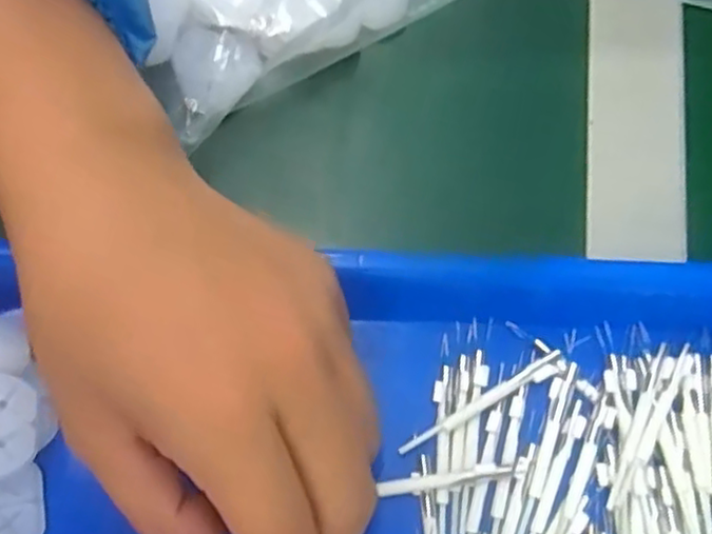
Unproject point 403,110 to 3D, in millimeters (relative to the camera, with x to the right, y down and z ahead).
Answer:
(21, -69, 335)

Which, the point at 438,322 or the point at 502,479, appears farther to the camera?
the point at 438,322

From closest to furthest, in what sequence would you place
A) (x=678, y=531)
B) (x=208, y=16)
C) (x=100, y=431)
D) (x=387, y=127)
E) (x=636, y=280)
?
(x=100, y=431) → (x=678, y=531) → (x=636, y=280) → (x=208, y=16) → (x=387, y=127)

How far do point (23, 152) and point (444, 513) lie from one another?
0.185 meters

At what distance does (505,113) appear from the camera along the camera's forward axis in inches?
12.91

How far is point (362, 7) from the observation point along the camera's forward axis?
0.318 metres

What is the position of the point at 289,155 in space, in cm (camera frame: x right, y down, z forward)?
(-3.1, -4.9, 33.2)

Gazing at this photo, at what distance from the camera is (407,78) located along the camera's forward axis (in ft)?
1.083

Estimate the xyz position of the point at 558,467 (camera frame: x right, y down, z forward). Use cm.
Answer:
(7.5, 7.5, 25.4)

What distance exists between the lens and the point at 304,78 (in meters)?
0.318

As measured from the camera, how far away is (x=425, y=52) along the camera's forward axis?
12.80 inches

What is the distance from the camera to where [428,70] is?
0.327m

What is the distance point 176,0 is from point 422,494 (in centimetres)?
22.7

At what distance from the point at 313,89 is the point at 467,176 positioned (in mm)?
82

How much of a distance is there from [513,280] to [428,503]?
3.49 inches

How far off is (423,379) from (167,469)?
0.352 ft

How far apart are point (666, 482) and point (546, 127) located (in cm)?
16.1

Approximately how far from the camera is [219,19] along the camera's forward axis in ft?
1.004

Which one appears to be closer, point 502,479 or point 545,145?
point 502,479

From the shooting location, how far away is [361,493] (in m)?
0.205

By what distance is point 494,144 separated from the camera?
33.5 cm

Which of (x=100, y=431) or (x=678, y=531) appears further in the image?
(x=678, y=531)

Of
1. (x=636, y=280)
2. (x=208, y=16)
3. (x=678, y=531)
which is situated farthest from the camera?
(x=208, y=16)
